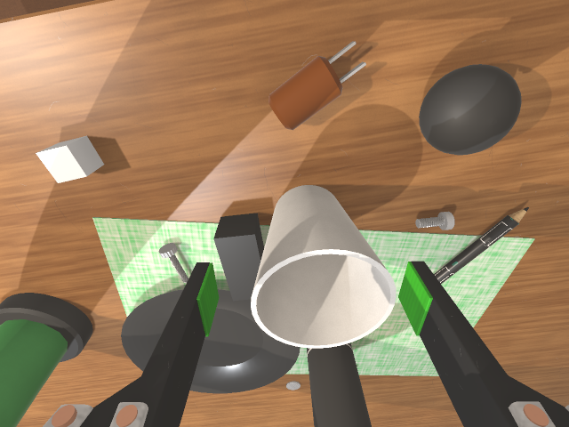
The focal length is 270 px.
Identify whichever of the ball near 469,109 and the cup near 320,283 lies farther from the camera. Comparing the cup near 320,283 and the ball near 469,109, the more distant object is the cup.
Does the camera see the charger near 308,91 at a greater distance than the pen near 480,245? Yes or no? No
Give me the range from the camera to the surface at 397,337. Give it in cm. In camera coordinates, the surface at 397,337 has a depth of 32.3 cm.
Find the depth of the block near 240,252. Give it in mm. The distance between the lens and the block near 240,252 is 210 mm.
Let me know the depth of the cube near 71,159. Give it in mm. The camera is separated from the cube near 71,159 by 178 mm.
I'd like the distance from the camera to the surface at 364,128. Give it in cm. The range from the camera to the surface at 364,128 is 19.4 cm.
